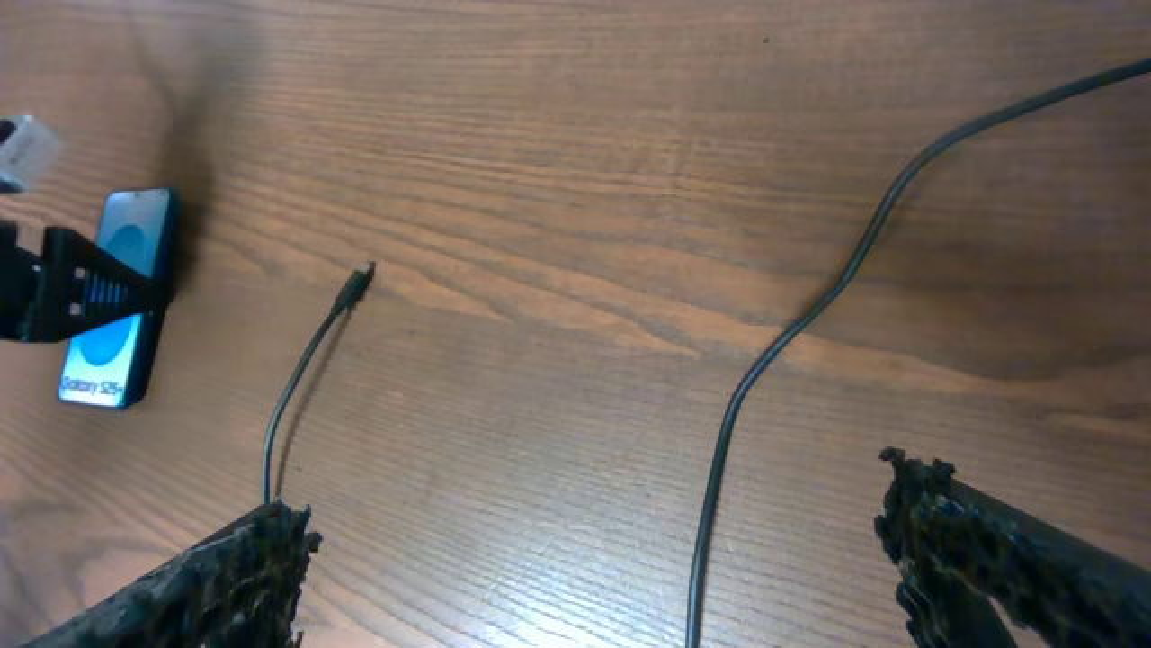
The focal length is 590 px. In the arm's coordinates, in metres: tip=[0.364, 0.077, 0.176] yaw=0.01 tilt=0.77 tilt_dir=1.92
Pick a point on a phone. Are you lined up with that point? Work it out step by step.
Phone: pixel (110, 357)
Going straight down, the gripper lands at: (696, 508)
Gap right in the image ≈ -0.376 m
Gap up in the image ≈ 0.089 m
Image right, in the arm's axes = (cos(yaw), sin(yaw)) = (cos(0.01), sin(0.01)) = (1.000, 0.010)
Image up, in the arm's axes = (-sin(yaw), cos(yaw)) = (-0.010, 1.000)
Move = gap right · image right + gap up · image up = -0.376 · (1.000, 0.010) + 0.089 · (-0.010, 1.000) = (-0.377, 0.085) m
New position = tip + move = (0.364, 0.077) + (-0.377, 0.085) = (-0.013, 0.162) m
Length of the move = √((-0.377)² + 0.085²) = 0.386 m
Lined up (within 0.02 m)? 0.386 ≥ 0.02, so no
